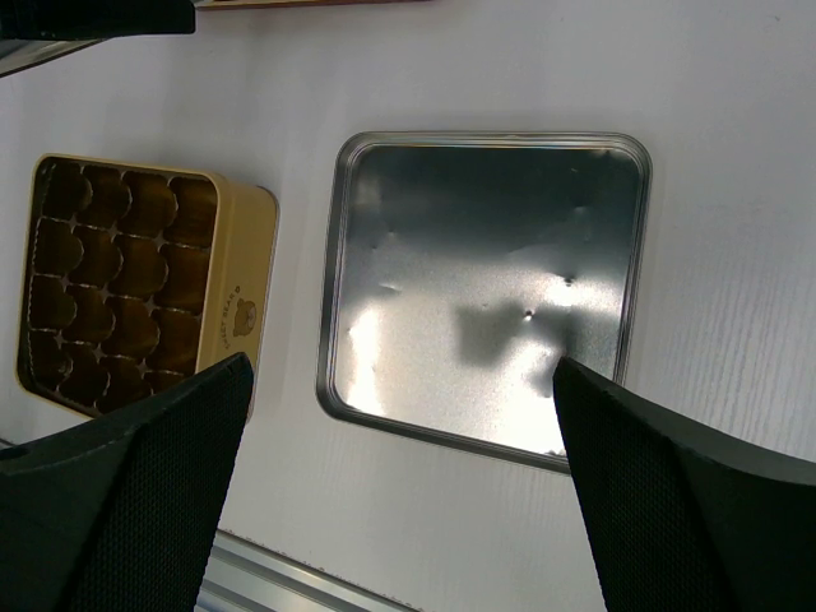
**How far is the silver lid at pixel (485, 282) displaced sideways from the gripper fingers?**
right 1.8in

